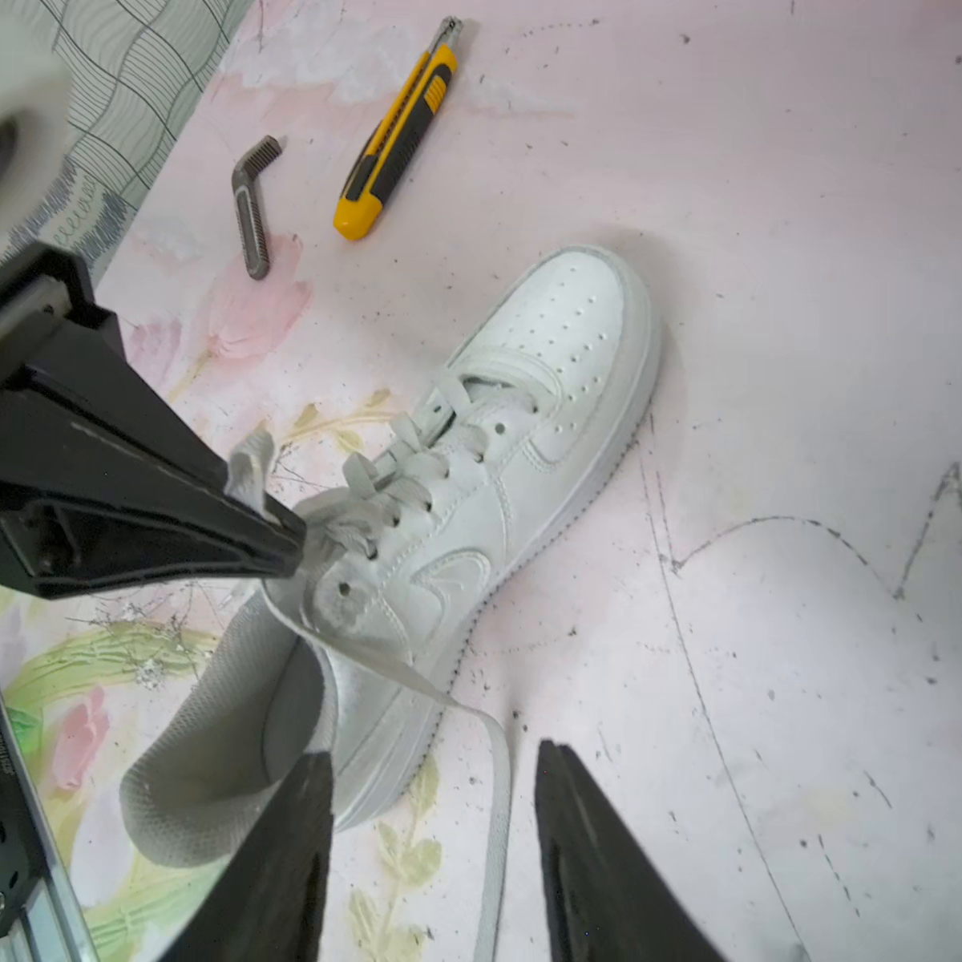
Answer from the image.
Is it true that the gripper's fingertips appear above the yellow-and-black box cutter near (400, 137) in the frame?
no
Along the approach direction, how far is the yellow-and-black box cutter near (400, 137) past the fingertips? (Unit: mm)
353
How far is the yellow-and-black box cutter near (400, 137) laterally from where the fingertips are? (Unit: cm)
2.2 to the left
